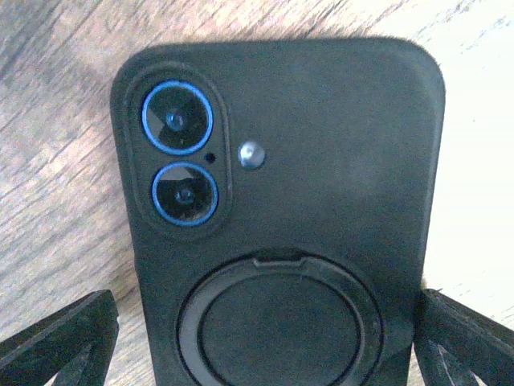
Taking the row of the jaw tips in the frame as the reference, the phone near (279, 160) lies above it.
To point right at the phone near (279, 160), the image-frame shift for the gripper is up.
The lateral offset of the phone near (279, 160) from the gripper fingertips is 0.4 centimeters right.
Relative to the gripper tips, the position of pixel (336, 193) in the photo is higher.
